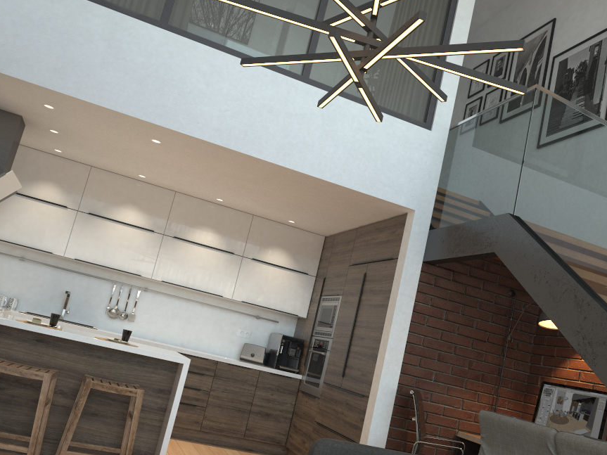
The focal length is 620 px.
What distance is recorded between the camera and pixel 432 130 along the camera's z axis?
524 cm

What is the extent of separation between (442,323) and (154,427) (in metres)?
2.37

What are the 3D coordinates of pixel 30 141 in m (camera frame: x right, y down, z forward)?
(-2.56, -0.80, 5.94)

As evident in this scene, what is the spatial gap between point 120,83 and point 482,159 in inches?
107

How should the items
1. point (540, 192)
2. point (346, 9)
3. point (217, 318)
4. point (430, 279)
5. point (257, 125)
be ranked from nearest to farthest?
point (346, 9) → point (540, 192) → point (257, 125) → point (430, 279) → point (217, 318)

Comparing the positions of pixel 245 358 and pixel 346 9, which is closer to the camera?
pixel 346 9

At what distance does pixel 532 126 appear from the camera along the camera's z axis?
13.9 ft

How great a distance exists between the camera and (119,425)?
4.39 metres

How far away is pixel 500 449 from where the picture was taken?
3.38 metres

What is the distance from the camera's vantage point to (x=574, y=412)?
445 cm

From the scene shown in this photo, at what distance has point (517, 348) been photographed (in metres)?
5.26

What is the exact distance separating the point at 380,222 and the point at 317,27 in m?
3.66

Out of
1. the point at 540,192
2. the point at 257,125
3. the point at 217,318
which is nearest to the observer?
the point at 540,192

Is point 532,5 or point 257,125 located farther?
point 532,5

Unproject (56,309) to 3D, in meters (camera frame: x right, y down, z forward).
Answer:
(-2.50, 0.83, 6.37)

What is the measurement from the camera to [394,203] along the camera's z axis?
16.6ft

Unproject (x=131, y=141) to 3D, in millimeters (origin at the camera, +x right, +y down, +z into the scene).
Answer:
(-1382, -696, 5082)

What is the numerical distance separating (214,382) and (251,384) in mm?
375

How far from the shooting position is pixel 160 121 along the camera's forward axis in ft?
14.8

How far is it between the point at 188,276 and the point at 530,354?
11.2ft

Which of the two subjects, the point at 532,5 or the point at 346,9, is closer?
the point at 346,9

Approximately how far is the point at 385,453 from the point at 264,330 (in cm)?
375

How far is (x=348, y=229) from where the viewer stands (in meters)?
6.42
